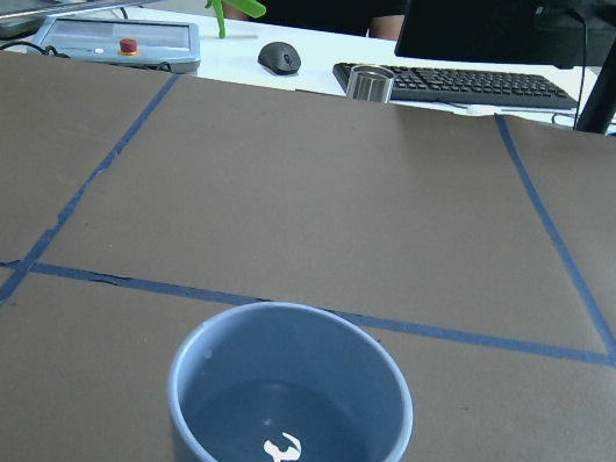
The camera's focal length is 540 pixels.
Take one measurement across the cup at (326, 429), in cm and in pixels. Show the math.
True span ≈ 7.2 cm
Edges: (172, 429), (410, 429)
Apparent span = 410 − 172 = 238 px
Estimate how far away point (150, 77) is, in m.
0.66
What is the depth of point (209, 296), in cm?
36.0
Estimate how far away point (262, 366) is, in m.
0.21
